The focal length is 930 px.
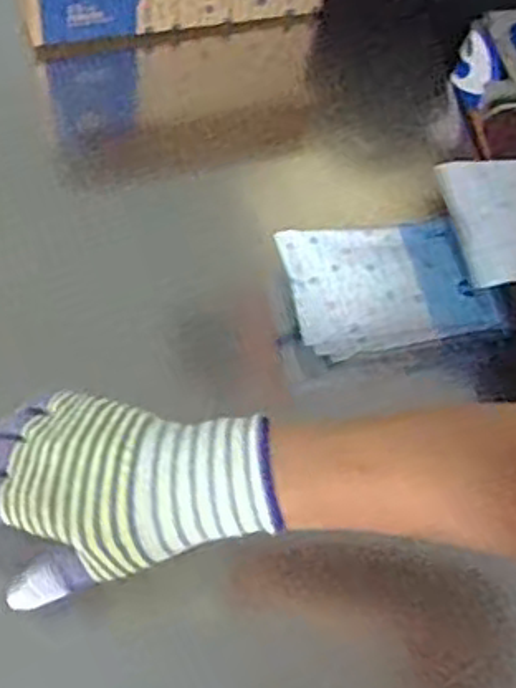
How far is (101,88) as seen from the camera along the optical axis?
2.531 feet

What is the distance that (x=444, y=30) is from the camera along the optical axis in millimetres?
754

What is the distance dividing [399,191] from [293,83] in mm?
143

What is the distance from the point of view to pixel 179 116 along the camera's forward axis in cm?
85.5

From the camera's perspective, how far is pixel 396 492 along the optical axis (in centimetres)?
47.3

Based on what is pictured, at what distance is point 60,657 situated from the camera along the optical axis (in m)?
1.43

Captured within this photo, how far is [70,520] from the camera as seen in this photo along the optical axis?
1.451ft

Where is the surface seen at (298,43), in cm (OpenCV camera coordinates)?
(3.5, -26.3, 80.1)

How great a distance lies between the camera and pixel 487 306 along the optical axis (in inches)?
24.94

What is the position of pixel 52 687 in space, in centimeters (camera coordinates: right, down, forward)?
(-30.9, 50.5, 141.4)

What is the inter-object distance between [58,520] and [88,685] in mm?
1054

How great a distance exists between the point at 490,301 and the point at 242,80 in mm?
335

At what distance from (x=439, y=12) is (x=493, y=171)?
0.723ft

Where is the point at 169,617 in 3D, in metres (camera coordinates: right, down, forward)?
(-0.066, 0.196, 0.694)

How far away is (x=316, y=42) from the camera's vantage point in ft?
2.65

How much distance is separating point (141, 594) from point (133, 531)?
0.27 m

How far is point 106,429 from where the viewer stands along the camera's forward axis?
0.46m
